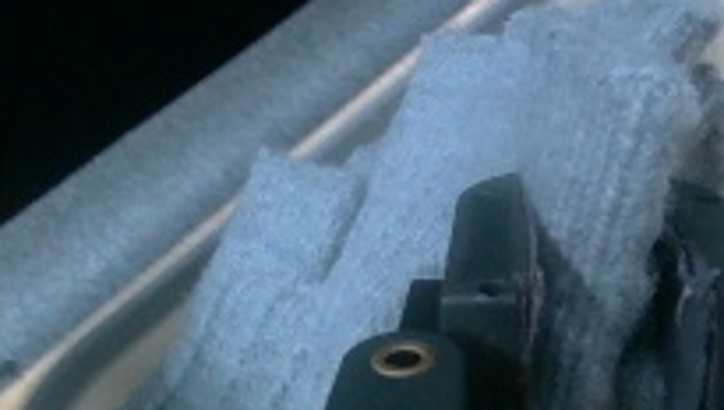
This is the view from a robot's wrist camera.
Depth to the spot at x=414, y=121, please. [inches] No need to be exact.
6 inches

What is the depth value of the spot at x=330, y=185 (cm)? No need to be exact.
17 centimeters

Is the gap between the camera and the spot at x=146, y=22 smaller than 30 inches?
no

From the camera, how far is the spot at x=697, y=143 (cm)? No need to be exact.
10 centimeters

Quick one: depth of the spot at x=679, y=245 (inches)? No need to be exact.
3 inches

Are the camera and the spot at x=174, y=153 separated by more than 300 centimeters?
no

